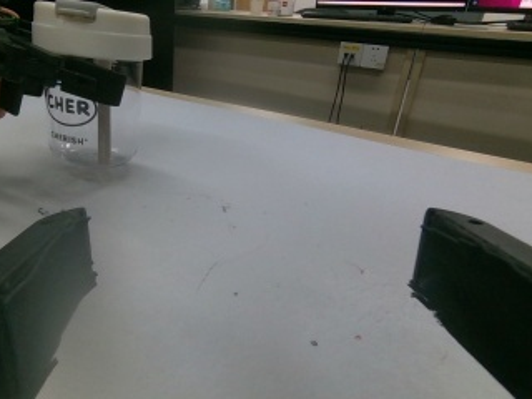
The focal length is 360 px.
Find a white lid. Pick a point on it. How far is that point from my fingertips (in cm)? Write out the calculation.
Where the fingertips would meet: at (247, 220), depth ≈ 11.2 cm
White lid: at (80, 29), depth ≈ 22.8 cm
Forward = object depth - fingertip depth = 22.8 - 11.2 = 11.6 cm
Right of the fingertips ≈ -9.6 cm
Down from the fingertips ≈ -11.4 cm
Distance = sqrt(forward^2 + right^2 + down^2) = sqrt(11.6^2 + (-9.6)^2 + (-11.4)^2) = 18.9 cm
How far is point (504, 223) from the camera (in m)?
0.258
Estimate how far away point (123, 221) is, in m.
0.248
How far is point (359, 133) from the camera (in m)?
0.489
